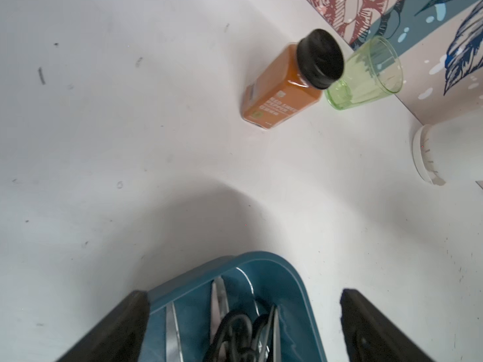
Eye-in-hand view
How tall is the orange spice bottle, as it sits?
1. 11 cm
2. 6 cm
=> 1. 11 cm
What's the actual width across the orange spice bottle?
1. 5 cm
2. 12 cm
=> 1. 5 cm
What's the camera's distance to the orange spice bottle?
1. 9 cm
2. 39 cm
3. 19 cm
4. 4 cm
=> 3. 19 cm
